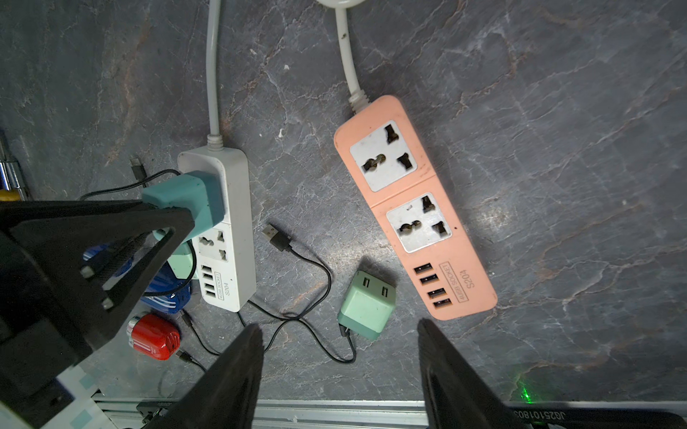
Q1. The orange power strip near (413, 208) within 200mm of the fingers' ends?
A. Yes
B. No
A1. A

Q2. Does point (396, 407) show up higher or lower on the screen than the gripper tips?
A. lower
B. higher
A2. A

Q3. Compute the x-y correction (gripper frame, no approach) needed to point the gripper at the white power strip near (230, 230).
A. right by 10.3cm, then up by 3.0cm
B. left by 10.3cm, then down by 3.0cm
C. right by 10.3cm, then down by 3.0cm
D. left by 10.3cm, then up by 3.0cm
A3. B

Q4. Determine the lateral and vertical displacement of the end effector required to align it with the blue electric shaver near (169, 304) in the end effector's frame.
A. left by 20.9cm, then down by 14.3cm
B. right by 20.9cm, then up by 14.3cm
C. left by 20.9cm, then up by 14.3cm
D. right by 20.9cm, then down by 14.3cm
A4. A

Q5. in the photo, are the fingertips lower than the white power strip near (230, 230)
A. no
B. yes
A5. B

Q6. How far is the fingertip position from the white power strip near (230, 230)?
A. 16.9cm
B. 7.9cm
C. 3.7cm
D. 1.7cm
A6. A

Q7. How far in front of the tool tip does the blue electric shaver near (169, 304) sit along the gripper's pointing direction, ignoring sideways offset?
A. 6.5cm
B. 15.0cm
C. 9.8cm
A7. B

